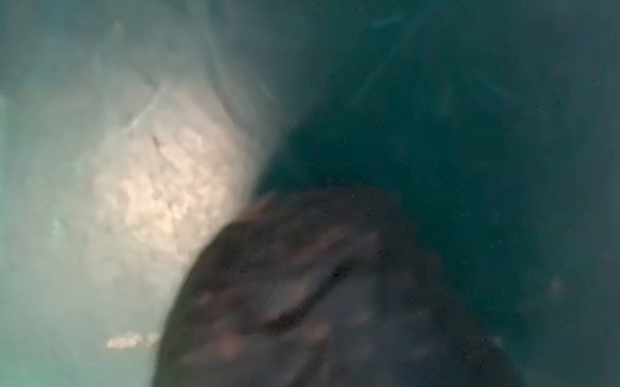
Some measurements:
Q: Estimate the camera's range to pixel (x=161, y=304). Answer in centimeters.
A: 10.0 centimeters.
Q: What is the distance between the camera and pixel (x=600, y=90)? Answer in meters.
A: 0.075 meters.
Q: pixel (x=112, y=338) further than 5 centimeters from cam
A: Yes.
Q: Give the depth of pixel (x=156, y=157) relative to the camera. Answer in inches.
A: 3.5 inches.
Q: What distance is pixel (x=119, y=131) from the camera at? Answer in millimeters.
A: 87 millimeters.
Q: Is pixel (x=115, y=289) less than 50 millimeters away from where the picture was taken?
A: No.
